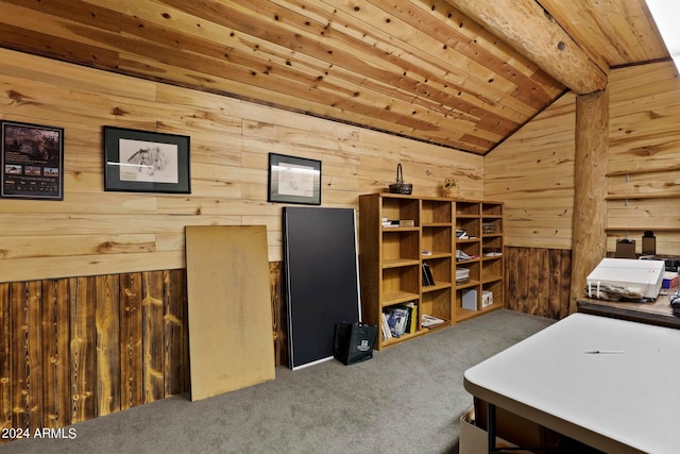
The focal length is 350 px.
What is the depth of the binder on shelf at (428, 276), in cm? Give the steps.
Edges: (424, 263), (430, 285)
True size ≈ 25.2 cm
Size in pixels = sqrt((430 - 424)^2 + (285 - 263)^2) = 23 px
Depth = focal length * true size / size in pixels = 350 * 25.2 / 23 = 383.5 cm
